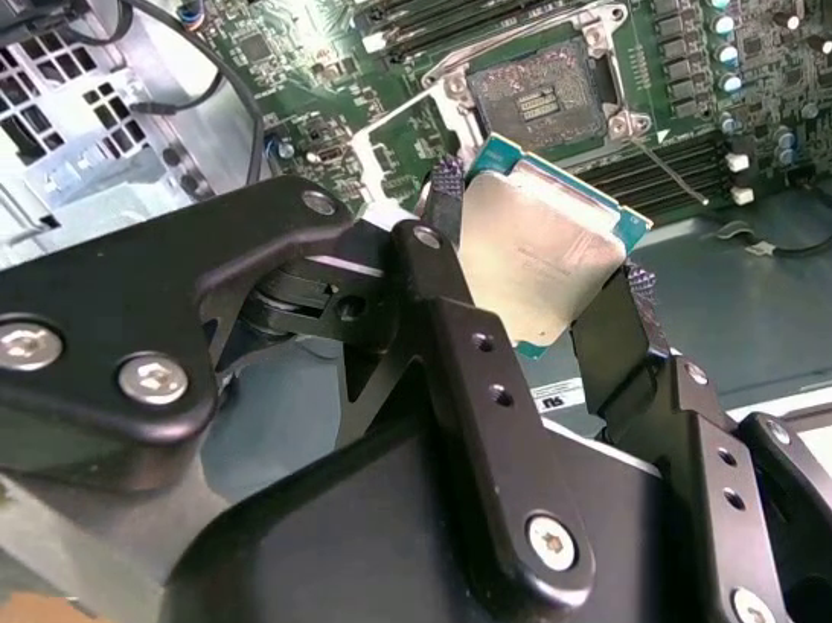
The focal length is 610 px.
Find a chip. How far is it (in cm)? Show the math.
Pixel: (537, 101)
Edges: (481, 116), (594, 86)
Size in the image = sqrt((594 - 481)**2 + (116 - 86)**2) = 117 px
Real size ~ 5.8 cm
Depth = focal length * real size / size in the image = 610 * 5.8 / 117 = 30.2 cm
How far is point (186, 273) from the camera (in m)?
0.075
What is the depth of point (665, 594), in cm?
7.2
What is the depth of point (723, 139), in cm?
31.2
